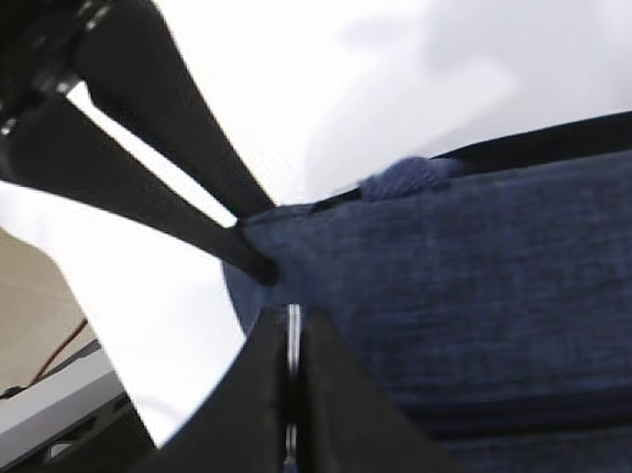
(1) Say whether point [78, 260] sits closer to the lens than point [1, 328] does. Answer in JSON.
Solution: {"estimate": true}
(2) Camera-to-point [58, 227] range? (in centimeters) Answer in JSON.
Solution: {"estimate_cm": 41.8}
(3) Which one is closer up, point [93, 279] or point [95, 438]? Answer in JSON.
Solution: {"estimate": "point [93, 279]"}
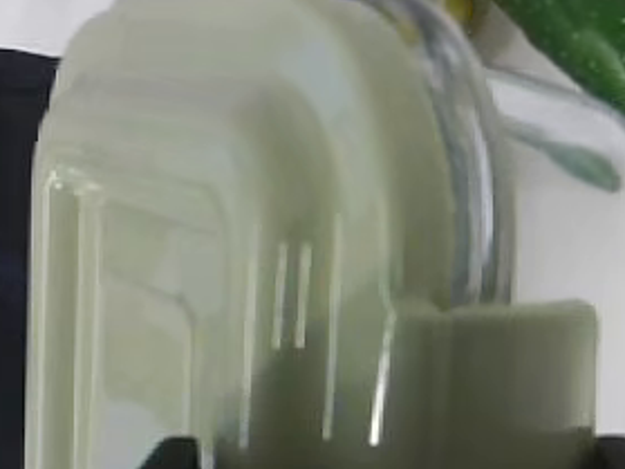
(4) Say whether point [86, 380] sits closer to the lens than point [290, 411] does. Answer in JSON.
Solution: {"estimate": false}
(5) Camera-to-point [308, 254] range? (in centimeters) Answer in JSON.
Solution: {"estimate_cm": 10.7}
(6) Which one is closer up, point [48, 422] or point [576, 440]? Answer in JSON.
Solution: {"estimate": "point [576, 440]"}
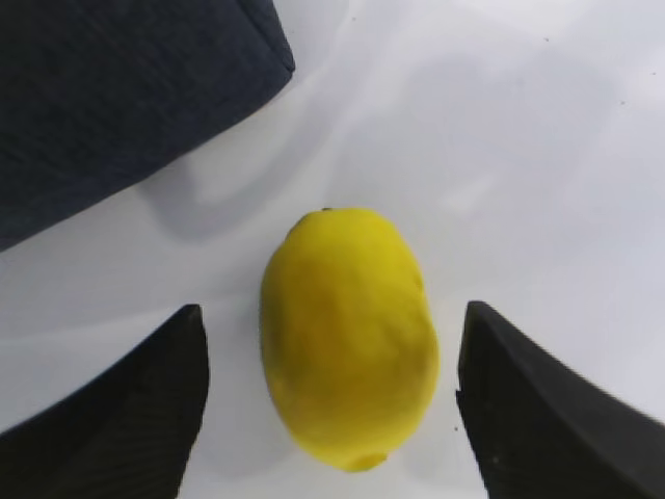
(7) Say whether point [443, 409] sits closer to the lens than point [313, 134] does. Answer in JSON.
Solution: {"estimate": true}
(8) Camera-to-point [392, 392] range? (in centimeters) Answer in JSON.
Solution: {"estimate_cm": 12.6}
